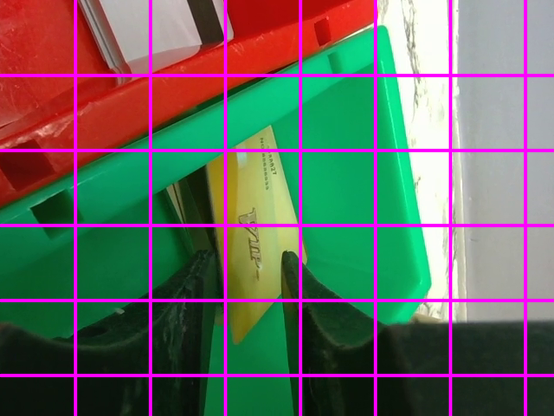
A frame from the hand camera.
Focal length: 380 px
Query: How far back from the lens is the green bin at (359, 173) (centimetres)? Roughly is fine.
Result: 16 cm
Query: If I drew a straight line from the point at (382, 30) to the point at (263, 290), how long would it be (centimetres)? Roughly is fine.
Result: 11 cm
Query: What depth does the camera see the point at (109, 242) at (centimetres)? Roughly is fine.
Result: 15 cm
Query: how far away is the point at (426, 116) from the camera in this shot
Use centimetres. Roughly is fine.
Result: 34 cm
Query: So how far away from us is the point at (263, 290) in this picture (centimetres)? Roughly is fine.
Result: 17 cm
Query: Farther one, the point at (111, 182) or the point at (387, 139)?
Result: the point at (387, 139)
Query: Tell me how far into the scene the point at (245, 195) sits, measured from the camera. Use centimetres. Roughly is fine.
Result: 15 cm
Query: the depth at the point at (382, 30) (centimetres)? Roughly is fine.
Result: 13 cm
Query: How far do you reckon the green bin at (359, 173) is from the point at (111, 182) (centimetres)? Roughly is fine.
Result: 11 cm
